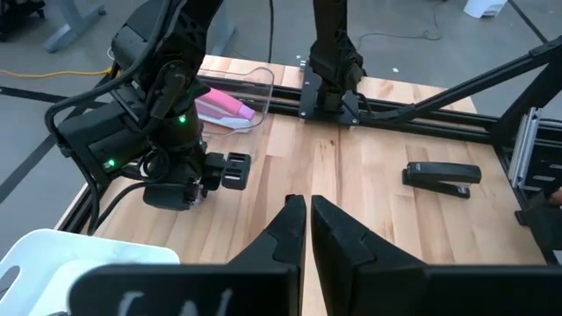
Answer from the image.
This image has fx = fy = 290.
<question>Give me the depth of point [72, 209].</question>
<answer>about 42.6 centimeters</answer>
<question>From the camera, how far is point [111, 146]?</question>
<answer>about 27.9 centimeters</answer>
<question>Estimate the camera's range to point [441, 33].</question>
<answer>about 270.7 centimeters</answer>
<question>Straight-line distance, point [72, 209] to point [441, 33]?</question>
<answer>about 320.3 centimeters</answer>
<question>Distance of point [87, 154] relative to point [143, 300]?</question>
<answer>about 29.0 centimeters</answer>
<question>In terms of depth, which comes first from the camera: point [334, 196] or point [143, 300]?</question>
<answer>point [143, 300]</answer>
<question>What is the Euclidean distance between point [334, 196] and point [111, 146]?</question>
<answer>about 34.7 centimeters</answer>
<question>Let me know whether point [87, 154] is farther from the camera than 17 centimeters.</question>
<answer>yes</answer>
